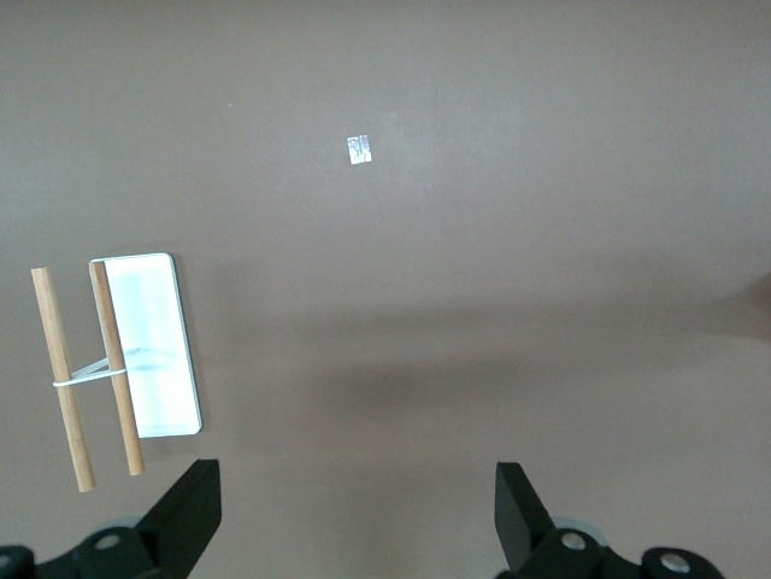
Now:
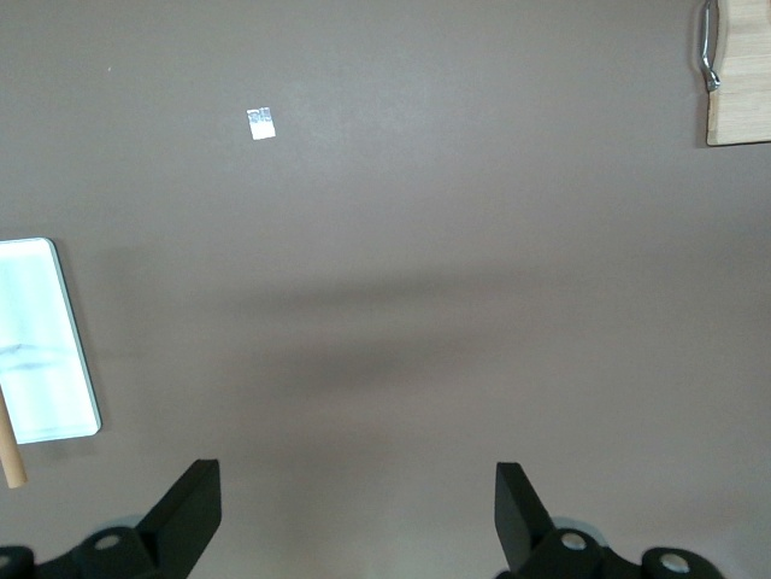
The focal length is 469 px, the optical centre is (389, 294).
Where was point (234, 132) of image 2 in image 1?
[334, 157]
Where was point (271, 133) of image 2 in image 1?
[368, 158]
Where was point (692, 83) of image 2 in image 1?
out of view
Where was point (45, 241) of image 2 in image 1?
[166, 256]
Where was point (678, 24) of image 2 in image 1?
out of view
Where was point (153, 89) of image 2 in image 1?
[265, 121]
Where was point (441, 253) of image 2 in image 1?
[526, 272]
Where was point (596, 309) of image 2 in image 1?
[687, 331]
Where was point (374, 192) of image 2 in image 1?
[462, 213]
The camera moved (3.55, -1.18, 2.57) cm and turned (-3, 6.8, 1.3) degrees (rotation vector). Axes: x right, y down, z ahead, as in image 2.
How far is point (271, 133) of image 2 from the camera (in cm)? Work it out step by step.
In image 1: (368, 158)
Lens distortion: small
Corrected for the turn = (368, 158) rotated by (3, -6.8, -1.3) degrees = (307, 130)
Shift in x = 307 − 271 = 36 px
Pixels from centre = 307 − 389 = -82 px
Depth = (focal length × move right − pixels from centre × move ahead) / shift = (469 × 3.55 − (-82) × 2.57) / 36 = (1664.95 − (-210.74)) / 36 = 1875.69 / 36 = 52.1 cm
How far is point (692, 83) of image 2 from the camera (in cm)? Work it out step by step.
In image 1: out of view, so can't triangulate
Depth ≈ 53.2 cm
